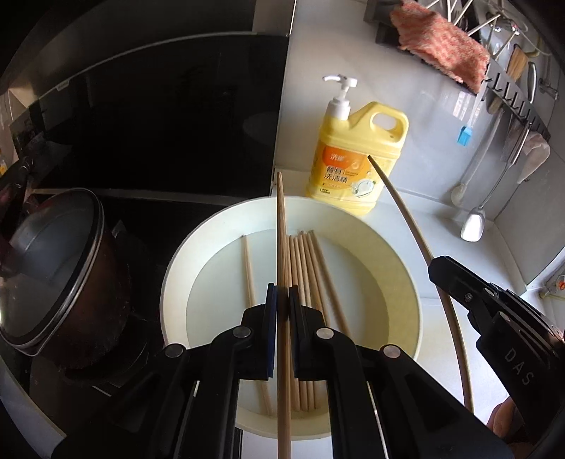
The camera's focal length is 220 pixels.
Q1. What is the true 3D distance from the white basin located at (x=402, y=270) to the point at (x=378, y=305)?
A) 2.9 cm
B) 5.9 cm
A1. B

Q2. Measure the point at (x=132, y=134) to the point at (x=194, y=325), straight line.
A) 66.1 cm
B) 33.3 cm
A2. B

Q3. Depth estimate for the point at (x=194, y=325), please.
A) 22.0 cm
B) 15.3 cm
C) 45.6 cm
D) 31.7 cm
A3. A

Q4. Find the distance between the point at (x=397, y=93) and the camera.
A) 13.7 cm
B) 3.1 cm
C) 6.5 cm
D) 28.6 cm
A4. D

Q5. Depth to the point at (x=251, y=80), please.
A) 48.9 cm
B) 23.1 cm
A5. B

